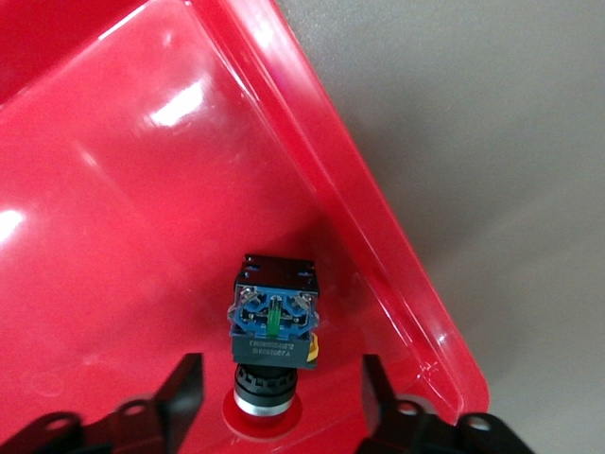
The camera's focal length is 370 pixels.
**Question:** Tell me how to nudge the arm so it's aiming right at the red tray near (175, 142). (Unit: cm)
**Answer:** left by 4, up by 10

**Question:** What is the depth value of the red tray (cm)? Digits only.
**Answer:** 15

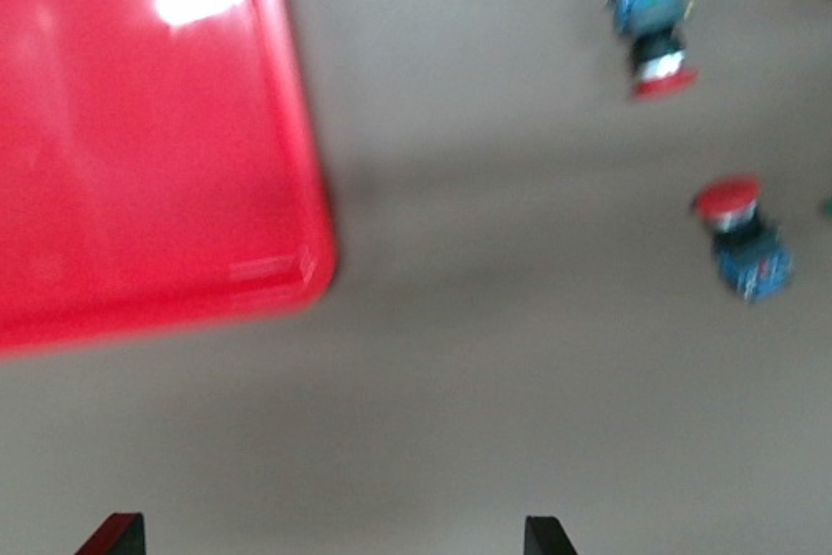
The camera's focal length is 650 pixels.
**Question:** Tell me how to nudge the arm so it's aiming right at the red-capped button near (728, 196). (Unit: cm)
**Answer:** right by 24, up by 10

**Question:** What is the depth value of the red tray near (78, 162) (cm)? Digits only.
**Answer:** 43

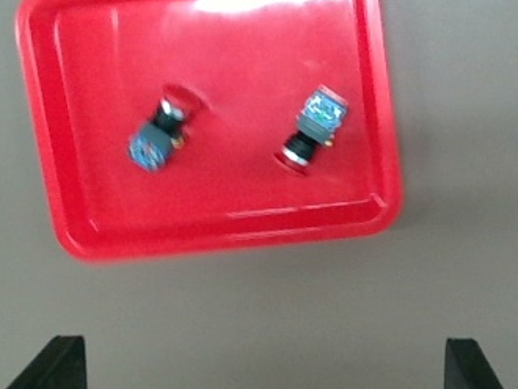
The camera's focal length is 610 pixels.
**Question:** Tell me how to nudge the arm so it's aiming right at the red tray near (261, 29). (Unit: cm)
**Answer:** left by 3, up by 11

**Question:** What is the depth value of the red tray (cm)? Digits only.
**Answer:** 57

